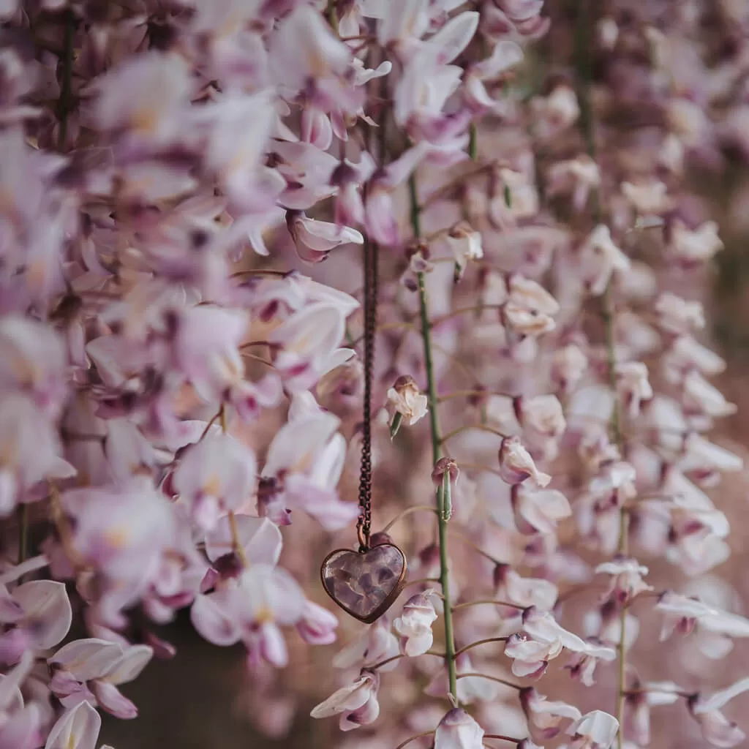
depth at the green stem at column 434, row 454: 0.31 metres
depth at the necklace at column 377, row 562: 0.29 metres
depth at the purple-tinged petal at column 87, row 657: 0.27 metres
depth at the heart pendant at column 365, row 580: 0.29 metres
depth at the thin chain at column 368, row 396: 0.31 metres
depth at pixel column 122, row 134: 0.23 metres
